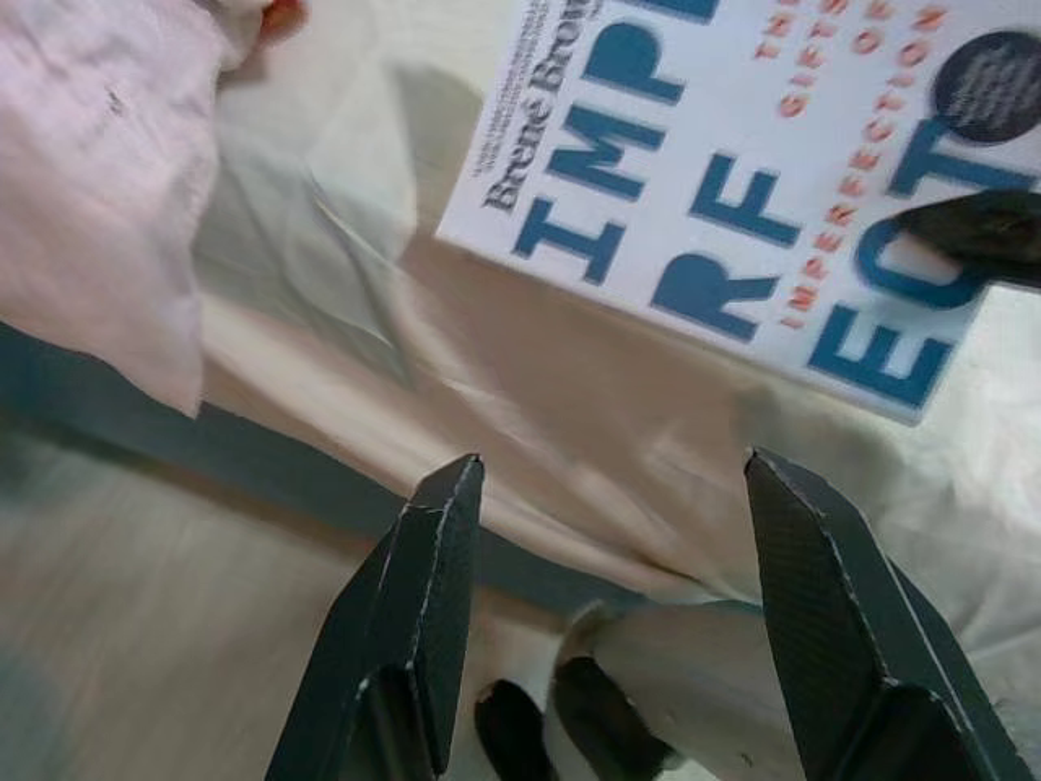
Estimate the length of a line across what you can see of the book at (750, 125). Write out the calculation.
Actual size ≈ 17.2 cm
Endpoints: (513, 33), (939, 199)
Size in pixels = √((939 - 513)² + (199 - 33)²) = 457 px
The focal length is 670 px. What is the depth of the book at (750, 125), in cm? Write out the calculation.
Depth = focal length × actual size / size in pixels = 670 × 17.2 / 457 = 25.2 cm
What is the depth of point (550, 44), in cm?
26.3
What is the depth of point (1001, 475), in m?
0.382
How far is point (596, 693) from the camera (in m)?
0.378
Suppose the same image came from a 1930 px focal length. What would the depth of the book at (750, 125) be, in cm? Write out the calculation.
Depth = focal length × actual size / size in pixels = 1930 × 17.2 / 457 = 72.6 cm
